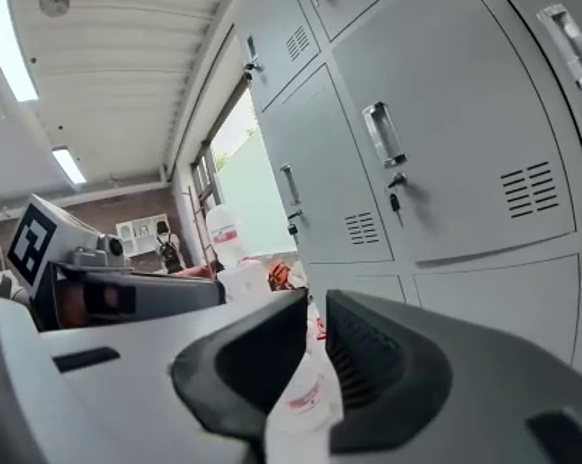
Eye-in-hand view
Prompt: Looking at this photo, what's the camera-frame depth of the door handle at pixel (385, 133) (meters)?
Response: 0.305 m.

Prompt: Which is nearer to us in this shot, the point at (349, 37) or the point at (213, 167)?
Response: The point at (349, 37).

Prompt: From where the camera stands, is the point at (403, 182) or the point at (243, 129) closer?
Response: The point at (403, 182).

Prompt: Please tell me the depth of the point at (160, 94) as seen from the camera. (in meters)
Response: 2.207 m.

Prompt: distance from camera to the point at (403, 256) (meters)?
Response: 0.362 m.

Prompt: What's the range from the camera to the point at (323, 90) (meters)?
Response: 0.379 m.

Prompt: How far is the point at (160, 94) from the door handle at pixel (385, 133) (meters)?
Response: 3.053 m.

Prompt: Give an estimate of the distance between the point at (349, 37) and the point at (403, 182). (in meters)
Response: 0.291 m.

